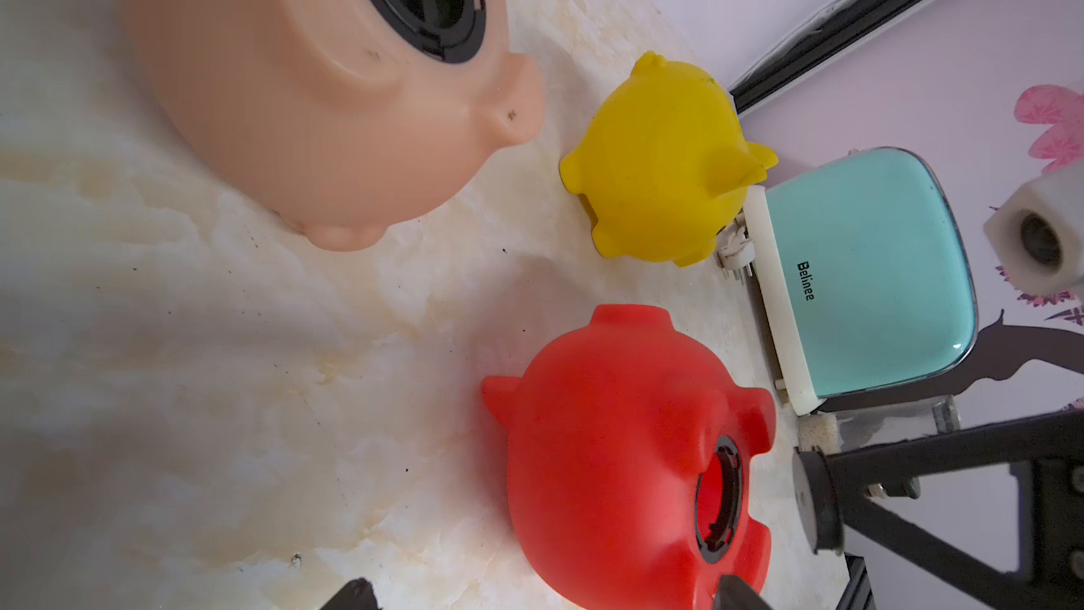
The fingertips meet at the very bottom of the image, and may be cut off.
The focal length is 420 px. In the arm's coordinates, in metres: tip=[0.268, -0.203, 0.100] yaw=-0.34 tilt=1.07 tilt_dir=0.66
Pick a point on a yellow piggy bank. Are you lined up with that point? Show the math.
Yellow piggy bank: pixel (656, 164)
Going straight down, the gripper lands at: (369, 576)
Gap right in the picture ≈ 0.114 m
Gap up in the picture ≈ 0.205 m
Picture right, in the arm's axes = (cos(yaw), sin(yaw)) = (cos(-0.34), sin(-0.34)) = (0.943, -0.333)
Picture up, in the arm's axes = (-sin(yaw), cos(yaw)) = (0.333, 0.943)
Move = gap right * picture right + gap up * picture up = 0.114 * (0.943, -0.333) + 0.205 * (0.333, 0.943) = (0.176, 0.155) m
Target = tip + move = (0.268, -0.203) + (0.176, 0.155) = (0.444, -0.048) m
Distance to move = sqrt(0.176^2 + 0.155^2) = 0.235 m
Lined up (within 0.02 m)? 0.235 >= 0.02, so no
